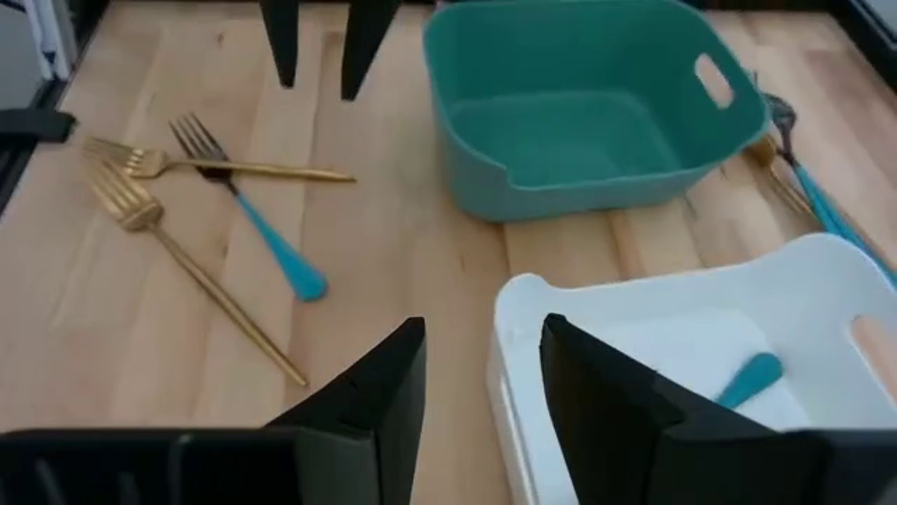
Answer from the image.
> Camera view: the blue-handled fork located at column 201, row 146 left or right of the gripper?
Left
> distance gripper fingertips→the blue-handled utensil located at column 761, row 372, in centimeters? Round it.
Roughly 24 cm
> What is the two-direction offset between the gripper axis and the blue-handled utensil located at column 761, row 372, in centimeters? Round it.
Right by 18 cm / down by 10 cm
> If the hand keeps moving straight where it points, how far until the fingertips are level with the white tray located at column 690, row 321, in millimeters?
Roughly 157 mm
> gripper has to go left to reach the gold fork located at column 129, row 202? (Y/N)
Y
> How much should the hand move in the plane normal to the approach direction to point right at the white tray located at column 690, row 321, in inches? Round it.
Right by 6 in / down by 3 in
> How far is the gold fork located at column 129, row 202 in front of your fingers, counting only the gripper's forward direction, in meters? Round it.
Roughly 0.20 m
